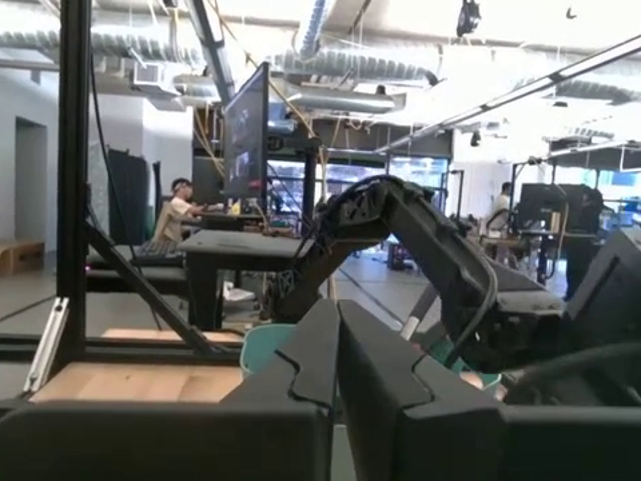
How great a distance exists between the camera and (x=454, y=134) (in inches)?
219.02

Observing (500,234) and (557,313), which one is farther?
(500,234)

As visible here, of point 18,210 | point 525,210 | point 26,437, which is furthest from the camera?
point 18,210

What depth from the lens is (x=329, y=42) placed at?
4297 millimetres

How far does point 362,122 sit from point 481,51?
168.7 centimetres

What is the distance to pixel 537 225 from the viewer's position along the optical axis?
13.024 feet

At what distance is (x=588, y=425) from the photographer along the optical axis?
36 millimetres

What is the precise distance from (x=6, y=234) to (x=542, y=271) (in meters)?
5.355

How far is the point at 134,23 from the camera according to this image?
380.8cm

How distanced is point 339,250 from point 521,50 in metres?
4.714

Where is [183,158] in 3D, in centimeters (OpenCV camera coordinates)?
(-169.8, -101.6, 529.6)

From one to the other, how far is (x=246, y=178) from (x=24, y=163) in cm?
454.9

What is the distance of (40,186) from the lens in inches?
192.45

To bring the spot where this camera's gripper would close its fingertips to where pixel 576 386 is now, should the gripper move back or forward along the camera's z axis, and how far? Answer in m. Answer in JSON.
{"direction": "forward", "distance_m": 0.138}

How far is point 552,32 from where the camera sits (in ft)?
13.577

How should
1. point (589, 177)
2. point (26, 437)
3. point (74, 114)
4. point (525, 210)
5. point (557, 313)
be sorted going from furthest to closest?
point (589, 177)
point (525, 210)
point (74, 114)
point (557, 313)
point (26, 437)

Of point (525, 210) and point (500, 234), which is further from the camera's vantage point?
point (500, 234)

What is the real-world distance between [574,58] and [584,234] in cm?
185.5

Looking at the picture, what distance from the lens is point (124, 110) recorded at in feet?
16.642

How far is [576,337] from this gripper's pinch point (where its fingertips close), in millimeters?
211

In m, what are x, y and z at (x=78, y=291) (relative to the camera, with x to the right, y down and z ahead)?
(-0.393, 0.083, 0.682)

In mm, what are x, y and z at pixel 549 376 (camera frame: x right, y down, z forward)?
(135, 80, 260)

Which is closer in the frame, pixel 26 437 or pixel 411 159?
pixel 26 437

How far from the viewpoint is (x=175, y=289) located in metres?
1.167

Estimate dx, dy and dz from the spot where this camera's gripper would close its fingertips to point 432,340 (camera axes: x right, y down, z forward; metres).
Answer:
(0.138, 0.109, 0.454)

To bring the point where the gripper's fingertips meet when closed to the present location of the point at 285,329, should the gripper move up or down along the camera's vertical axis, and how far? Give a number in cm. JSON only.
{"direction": "down", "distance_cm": 9.7}

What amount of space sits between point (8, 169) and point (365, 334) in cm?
549.9
